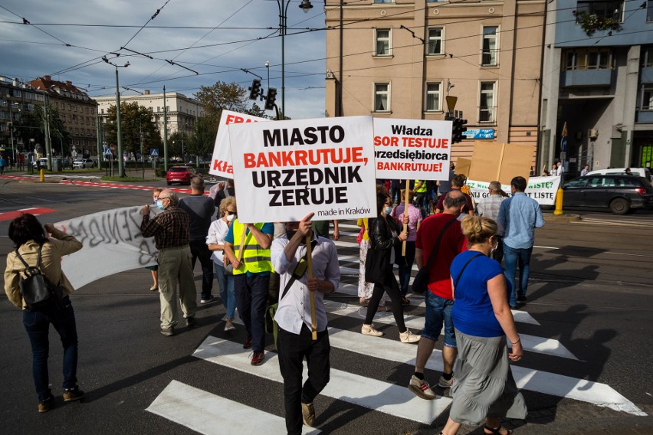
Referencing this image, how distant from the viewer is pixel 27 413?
3.97m

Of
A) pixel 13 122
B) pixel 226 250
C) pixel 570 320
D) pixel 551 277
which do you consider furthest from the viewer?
pixel 13 122

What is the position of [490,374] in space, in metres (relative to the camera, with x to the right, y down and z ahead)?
(1.17, 1.13, 3.29)

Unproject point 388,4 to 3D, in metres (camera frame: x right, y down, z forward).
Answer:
(3.78, -13.08, 28.27)

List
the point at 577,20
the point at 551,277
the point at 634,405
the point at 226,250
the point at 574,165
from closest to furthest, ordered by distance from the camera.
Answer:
the point at 634,405 < the point at 226,250 < the point at 551,277 < the point at 577,20 < the point at 574,165

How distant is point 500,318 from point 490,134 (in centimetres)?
2750

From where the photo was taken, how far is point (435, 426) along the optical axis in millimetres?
3768

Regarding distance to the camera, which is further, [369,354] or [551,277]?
[551,277]

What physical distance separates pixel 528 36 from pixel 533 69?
1.95 m

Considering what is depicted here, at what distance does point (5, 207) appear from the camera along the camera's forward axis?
18812 mm

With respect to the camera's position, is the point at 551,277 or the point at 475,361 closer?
the point at 475,361

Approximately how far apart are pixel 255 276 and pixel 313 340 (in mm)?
1641

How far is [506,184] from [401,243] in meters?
3.56

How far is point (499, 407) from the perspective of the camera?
3.38m

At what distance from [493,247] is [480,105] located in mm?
27617

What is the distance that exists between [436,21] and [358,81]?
5939 millimetres

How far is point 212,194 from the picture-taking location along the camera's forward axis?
8125 mm

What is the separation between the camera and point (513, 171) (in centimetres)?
951

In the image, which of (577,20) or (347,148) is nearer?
(347,148)

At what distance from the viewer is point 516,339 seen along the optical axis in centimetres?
317

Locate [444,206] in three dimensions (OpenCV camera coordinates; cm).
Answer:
(117, -11, 454)

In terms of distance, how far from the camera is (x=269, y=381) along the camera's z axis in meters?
4.55

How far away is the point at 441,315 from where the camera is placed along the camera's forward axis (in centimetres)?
423
